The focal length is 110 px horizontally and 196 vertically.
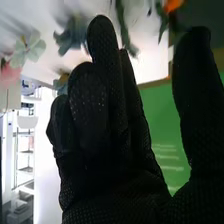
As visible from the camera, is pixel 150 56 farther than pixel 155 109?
No

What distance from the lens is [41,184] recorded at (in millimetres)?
2996

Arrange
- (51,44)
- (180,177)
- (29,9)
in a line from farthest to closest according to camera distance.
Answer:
(180,177)
(51,44)
(29,9)

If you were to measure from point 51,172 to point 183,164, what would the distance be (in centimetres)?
297.7

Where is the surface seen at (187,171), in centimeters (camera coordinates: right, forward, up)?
(69.7, 104.9, -31.8)

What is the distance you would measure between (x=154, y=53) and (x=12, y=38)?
8.20 inches

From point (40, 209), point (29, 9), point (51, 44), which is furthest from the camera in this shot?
point (40, 209)

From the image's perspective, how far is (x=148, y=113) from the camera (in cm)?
119.1

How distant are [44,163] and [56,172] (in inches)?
17.29

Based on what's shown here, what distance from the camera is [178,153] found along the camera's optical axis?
1.083 metres

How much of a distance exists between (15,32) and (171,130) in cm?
120.4

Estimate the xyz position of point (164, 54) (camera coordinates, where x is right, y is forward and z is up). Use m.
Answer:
(0.084, 0.185, 0.052)

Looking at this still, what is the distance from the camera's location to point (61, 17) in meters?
0.127

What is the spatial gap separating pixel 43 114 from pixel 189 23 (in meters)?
3.598

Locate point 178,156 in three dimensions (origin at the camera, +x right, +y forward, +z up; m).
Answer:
(0.631, 1.083, -0.246)

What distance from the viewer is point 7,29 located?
142 millimetres

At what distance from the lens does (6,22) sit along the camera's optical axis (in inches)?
5.25

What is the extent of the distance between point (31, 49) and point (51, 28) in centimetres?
4.9

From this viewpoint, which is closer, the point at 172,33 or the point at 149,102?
the point at 172,33

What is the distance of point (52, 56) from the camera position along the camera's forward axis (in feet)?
0.640

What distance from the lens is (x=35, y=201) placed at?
9.953 feet

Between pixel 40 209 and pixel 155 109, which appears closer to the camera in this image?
pixel 155 109

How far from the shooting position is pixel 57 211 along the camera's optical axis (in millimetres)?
2762
